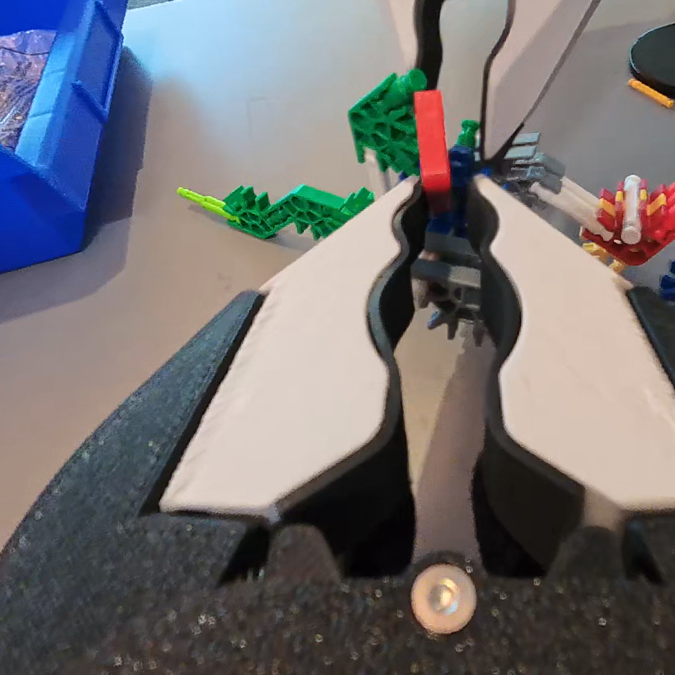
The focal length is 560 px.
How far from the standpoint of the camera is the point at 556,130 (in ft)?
0.77

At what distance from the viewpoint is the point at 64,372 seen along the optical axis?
24.3 centimetres

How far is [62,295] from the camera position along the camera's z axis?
0.871 ft

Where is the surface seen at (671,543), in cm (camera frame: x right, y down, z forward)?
(3.6, 2.2, 5.8)

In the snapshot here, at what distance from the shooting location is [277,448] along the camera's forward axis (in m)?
0.07

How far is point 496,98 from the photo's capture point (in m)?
0.13

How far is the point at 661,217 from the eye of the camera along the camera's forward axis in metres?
0.13

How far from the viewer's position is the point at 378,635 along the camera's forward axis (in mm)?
54

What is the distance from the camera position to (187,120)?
309 millimetres

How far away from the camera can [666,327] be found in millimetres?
79

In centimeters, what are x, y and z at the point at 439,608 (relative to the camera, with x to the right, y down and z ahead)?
(1.0, 2.4, 5.6)

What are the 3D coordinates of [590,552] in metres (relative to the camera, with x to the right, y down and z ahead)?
(0.027, 0.022, 0.058)
